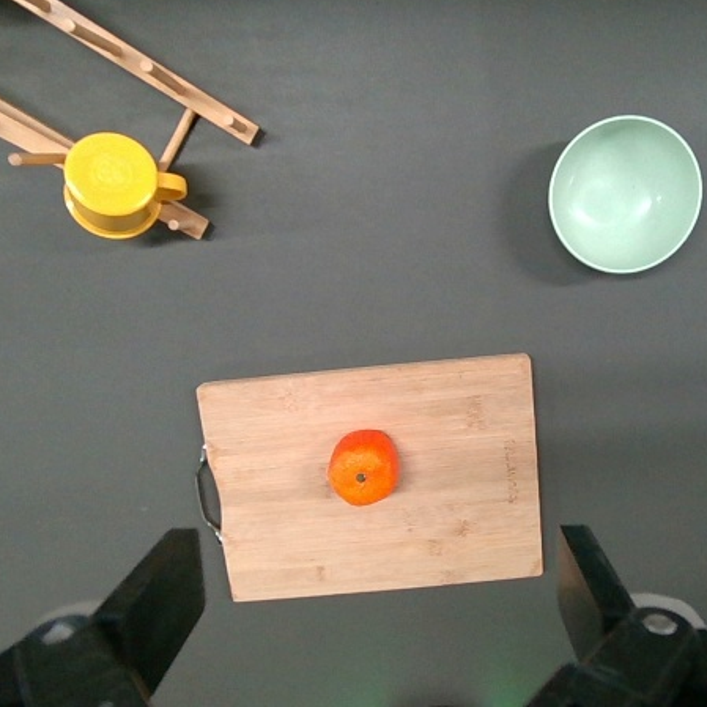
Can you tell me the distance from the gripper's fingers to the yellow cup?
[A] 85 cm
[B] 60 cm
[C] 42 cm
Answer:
[C]
